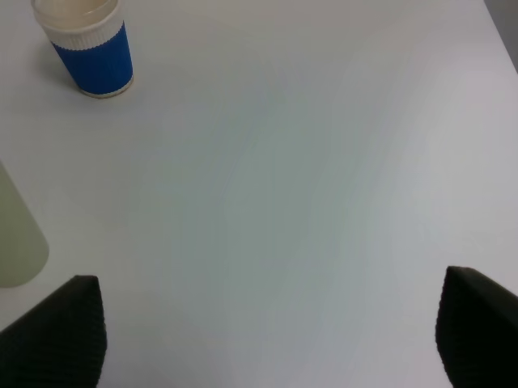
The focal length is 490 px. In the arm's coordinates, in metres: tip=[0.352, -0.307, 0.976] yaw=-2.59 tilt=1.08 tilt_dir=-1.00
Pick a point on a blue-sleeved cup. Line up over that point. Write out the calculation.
Blue-sleeved cup: at (85, 30)
Where the gripper would land: below the image
Gap right in the image ≈ -0.150 m
Gap up in the image ≈ 0.317 m
Image right, in the arm's axes = (cos(yaw), sin(yaw)) = (cos(-2.59), sin(-2.59)) = (-0.852, -0.524)
Image up, in the arm's axes = (-sin(yaw), cos(yaw)) = (0.524, -0.852)
Move = gap right × image right + gap up × image up = -0.150 × (-0.852, -0.524) + 0.317 × (0.524, -0.852) = (0.294, -0.191) m
Goal = tip + move = (0.352, -0.307) + (0.294, -0.191) = (0.646, -0.498) m
Distance to move = √(0.294² + (-0.191)²) = 0.351 m
Lined up already (within 0.02 m)? 0.351 ≥ 0.02, so no
